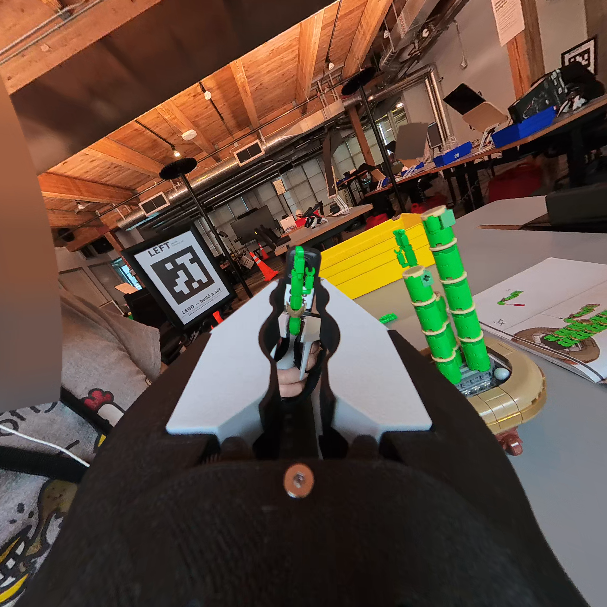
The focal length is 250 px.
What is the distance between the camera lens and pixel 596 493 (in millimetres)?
156

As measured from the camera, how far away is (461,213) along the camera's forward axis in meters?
3.307

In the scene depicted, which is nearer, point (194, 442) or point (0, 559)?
point (194, 442)

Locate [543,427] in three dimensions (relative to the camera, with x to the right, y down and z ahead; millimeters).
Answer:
(188, 97, 199)

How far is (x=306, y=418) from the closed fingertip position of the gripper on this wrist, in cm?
21.3

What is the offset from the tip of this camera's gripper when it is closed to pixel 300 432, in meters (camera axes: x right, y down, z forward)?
(-0.002, 0.157, 0.129)

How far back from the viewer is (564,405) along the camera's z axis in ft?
0.678

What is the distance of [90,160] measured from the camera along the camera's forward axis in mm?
4391

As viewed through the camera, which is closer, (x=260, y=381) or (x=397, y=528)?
(x=397, y=528)

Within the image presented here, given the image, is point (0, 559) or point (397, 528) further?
point (0, 559)

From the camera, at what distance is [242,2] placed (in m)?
2.217

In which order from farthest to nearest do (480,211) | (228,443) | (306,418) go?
(480,211), (306,418), (228,443)

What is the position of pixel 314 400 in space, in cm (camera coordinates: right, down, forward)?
(1.5, 13.3, 35.0)

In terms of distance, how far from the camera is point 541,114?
167.0 centimetres

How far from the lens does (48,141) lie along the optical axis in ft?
8.677

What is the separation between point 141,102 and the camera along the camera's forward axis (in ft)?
8.604

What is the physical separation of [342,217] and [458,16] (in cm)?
618.9

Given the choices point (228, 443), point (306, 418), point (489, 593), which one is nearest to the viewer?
point (489, 593)

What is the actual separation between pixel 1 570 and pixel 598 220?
2.573 ft

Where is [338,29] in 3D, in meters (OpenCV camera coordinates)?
(0.625, -4.852, 4.516)

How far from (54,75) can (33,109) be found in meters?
0.424

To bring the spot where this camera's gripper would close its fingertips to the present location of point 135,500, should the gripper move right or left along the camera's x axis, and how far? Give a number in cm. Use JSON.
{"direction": "left", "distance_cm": 3.2}

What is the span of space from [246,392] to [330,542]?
0.128 feet

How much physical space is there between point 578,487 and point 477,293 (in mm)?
287

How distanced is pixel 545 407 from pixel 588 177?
2.618 meters

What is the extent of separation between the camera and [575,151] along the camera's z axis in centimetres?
174.9

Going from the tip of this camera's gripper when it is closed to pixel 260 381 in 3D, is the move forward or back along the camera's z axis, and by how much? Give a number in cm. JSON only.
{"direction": "back", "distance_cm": 7.7}
